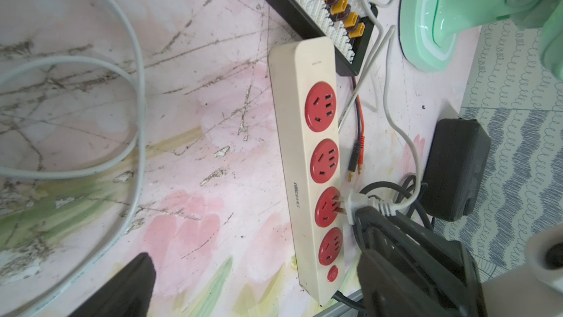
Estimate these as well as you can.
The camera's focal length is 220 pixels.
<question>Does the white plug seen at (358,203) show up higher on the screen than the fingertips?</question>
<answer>yes</answer>
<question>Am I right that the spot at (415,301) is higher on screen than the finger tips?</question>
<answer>no</answer>
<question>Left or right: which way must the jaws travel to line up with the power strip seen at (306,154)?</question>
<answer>right</answer>
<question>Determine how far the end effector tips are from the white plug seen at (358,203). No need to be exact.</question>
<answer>about 13 centimeters</answer>
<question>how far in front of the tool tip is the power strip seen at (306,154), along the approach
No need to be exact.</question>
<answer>about 9 centimeters</answer>
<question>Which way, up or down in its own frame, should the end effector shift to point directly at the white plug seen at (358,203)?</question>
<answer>down</answer>
